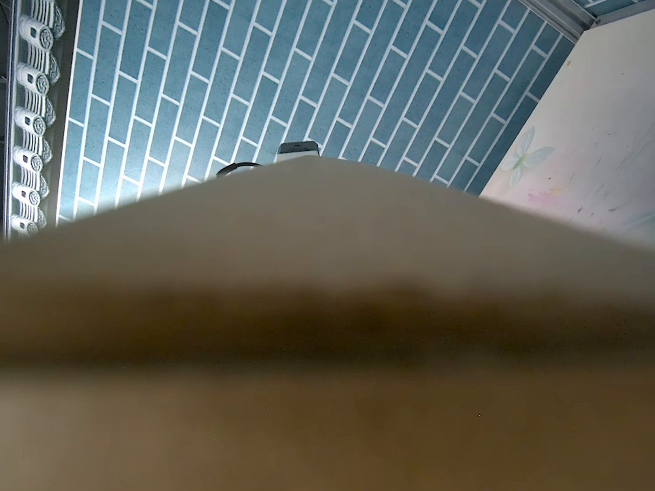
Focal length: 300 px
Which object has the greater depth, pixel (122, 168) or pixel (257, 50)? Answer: Pixel (122, 168).
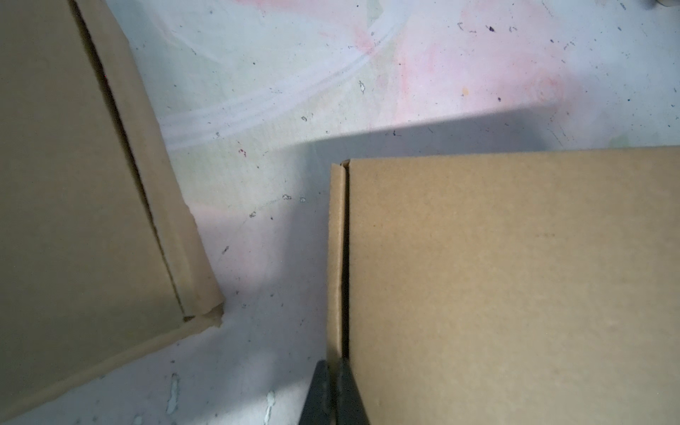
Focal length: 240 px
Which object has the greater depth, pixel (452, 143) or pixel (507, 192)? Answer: Pixel (452, 143).
